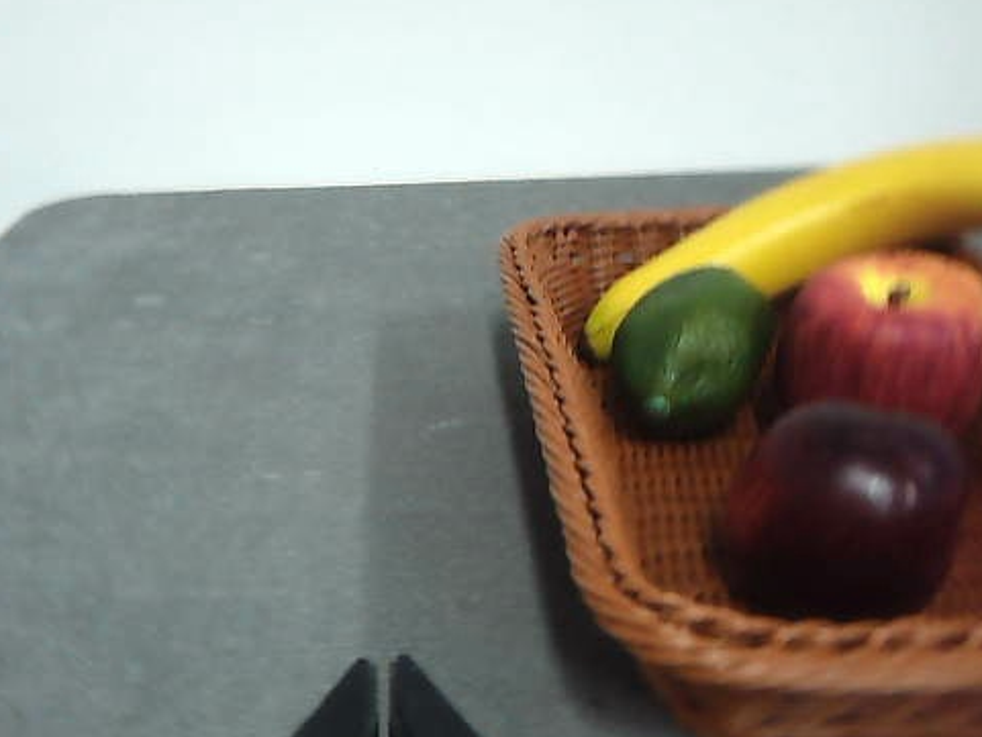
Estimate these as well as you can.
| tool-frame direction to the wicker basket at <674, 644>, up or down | down |
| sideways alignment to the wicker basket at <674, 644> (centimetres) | right 6.3 |
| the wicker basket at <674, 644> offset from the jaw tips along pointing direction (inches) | 2.9 |
